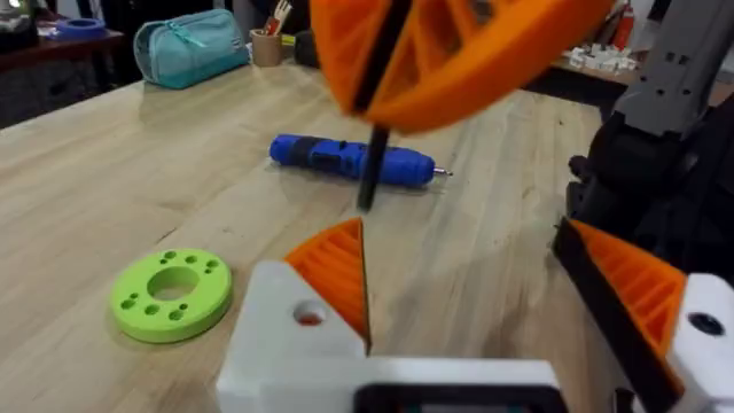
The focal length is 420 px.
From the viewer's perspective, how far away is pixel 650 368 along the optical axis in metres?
0.133

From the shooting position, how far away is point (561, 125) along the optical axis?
76.9 centimetres

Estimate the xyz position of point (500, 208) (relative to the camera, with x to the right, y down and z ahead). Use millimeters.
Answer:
(169, -3, 517)

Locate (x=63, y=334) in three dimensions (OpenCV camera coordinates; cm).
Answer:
(-22.2, 9.1, 30.8)

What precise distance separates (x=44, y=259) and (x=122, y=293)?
0.105 metres

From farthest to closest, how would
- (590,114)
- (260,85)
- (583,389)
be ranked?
(590,114), (260,85), (583,389)

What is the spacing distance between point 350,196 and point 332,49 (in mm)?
380

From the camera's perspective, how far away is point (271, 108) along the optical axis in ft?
2.245

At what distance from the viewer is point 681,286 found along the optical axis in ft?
0.505

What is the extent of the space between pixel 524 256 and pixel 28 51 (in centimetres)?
136.6

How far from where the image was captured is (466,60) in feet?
0.311

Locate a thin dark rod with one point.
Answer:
(371, 172)

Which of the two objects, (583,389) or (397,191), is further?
(397,191)

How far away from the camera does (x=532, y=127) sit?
744mm

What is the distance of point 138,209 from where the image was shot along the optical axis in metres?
0.436

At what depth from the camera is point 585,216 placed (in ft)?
1.491

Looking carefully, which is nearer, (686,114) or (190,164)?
(686,114)

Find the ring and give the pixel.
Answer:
(171, 295)

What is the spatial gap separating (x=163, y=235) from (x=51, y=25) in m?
1.300
